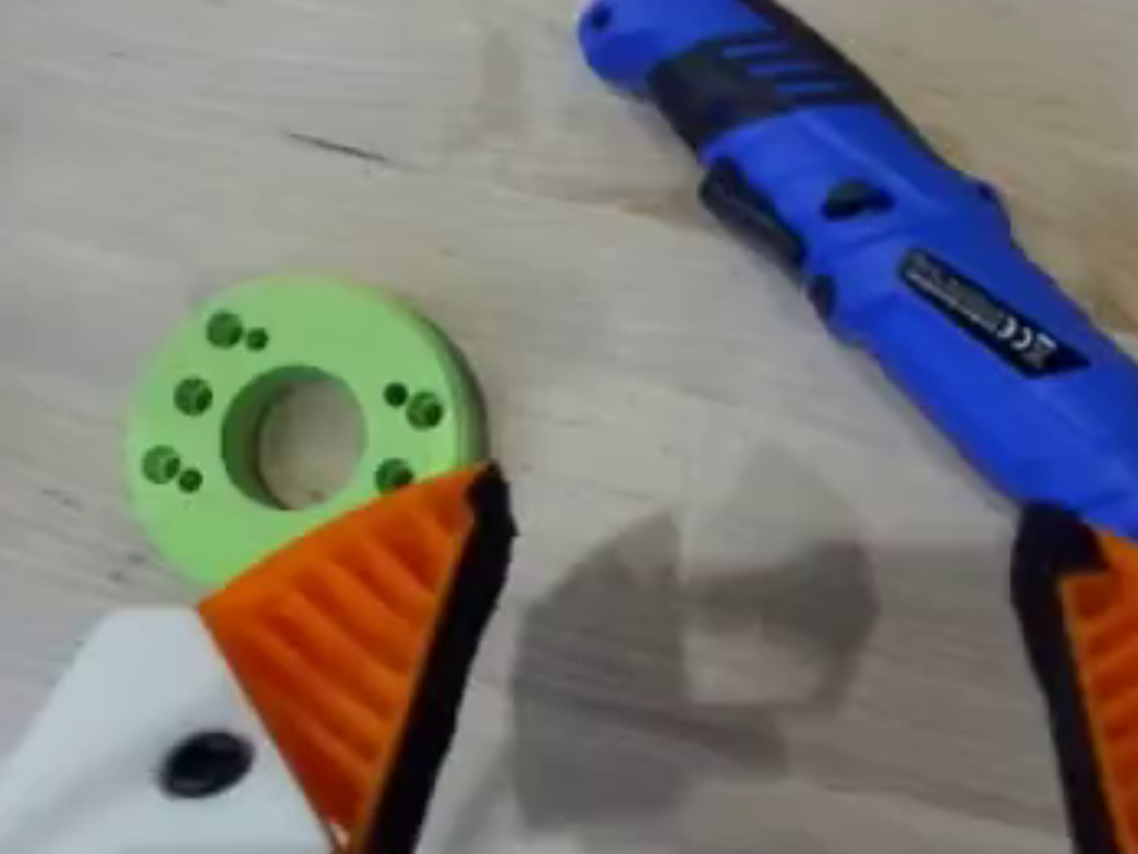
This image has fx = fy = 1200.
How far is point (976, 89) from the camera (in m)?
0.342
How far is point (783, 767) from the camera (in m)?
0.314
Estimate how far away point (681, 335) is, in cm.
33.1
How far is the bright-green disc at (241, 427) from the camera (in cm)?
30.4
